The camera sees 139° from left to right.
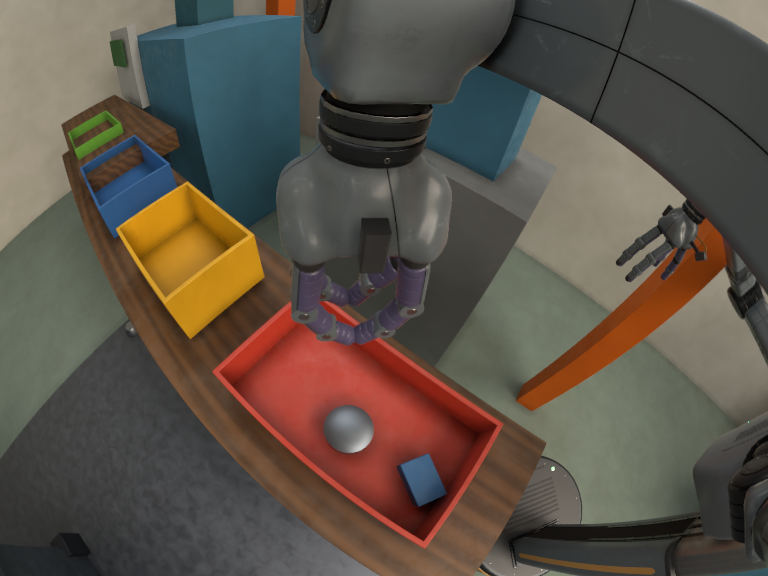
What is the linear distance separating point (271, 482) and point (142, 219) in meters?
0.76

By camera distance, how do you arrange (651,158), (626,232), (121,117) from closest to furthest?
(651,158)
(121,117)
(626,232)

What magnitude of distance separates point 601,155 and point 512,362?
138.4 centimetres

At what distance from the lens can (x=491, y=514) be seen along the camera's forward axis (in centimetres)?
53.0

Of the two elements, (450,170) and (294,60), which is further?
(294,60)

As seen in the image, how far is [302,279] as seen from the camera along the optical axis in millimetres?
204

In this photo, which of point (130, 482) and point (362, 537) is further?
point (130, 482)

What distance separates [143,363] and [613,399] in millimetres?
2843

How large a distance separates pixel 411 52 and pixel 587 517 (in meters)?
2.05

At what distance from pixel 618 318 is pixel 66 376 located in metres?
2.85

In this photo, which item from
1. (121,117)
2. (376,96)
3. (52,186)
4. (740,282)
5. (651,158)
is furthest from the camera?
(52,186)

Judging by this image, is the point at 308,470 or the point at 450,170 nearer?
the point at 308,470

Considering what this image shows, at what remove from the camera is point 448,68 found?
0.364 ft

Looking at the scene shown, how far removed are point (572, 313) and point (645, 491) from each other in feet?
4.59

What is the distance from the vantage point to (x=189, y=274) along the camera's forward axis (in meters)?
0.75

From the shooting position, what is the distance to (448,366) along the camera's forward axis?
1651 millimetres

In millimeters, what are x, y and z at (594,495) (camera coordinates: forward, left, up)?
(1234, -1193, -1176)

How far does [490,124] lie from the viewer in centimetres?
76.9

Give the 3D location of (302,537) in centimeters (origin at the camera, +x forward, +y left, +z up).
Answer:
(100.2, 34.1, -104.3)

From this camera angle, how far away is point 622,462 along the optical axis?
4.434 feet

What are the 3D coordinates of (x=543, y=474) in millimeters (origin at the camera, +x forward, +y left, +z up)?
(1092, -698, -816)

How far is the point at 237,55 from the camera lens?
1176mm

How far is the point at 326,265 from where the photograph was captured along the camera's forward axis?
160.8cm
